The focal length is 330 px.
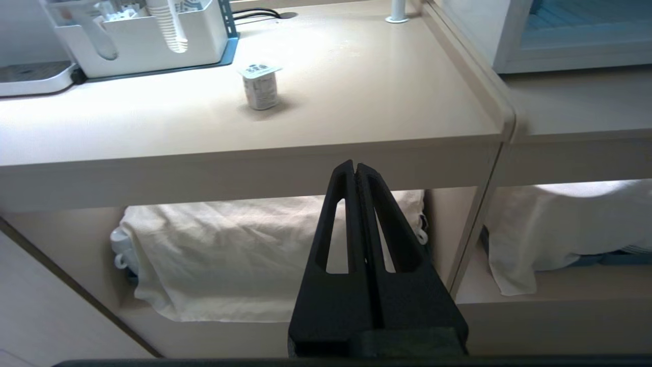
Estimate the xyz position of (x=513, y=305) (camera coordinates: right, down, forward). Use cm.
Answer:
(45.0, 28.2, 80.0)

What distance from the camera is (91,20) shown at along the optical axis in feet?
1.979

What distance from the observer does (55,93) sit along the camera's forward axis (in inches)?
25.29

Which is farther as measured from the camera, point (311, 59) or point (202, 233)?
point (202, 233)

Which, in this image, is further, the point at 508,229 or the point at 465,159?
the point at 508,229

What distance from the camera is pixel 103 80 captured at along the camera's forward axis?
669 mm

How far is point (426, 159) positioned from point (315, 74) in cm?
27.2

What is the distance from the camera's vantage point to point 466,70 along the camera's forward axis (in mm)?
537

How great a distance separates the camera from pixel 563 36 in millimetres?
521

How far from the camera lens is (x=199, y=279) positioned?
83.4 cm

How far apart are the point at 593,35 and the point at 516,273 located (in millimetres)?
524

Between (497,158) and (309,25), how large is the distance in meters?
0.575

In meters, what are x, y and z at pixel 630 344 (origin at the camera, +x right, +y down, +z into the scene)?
(0.865, 0.444, 0.948)

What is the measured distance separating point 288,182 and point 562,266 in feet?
2.390

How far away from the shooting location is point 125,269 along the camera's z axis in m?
0.859

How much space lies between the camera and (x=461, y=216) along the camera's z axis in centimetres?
59.3
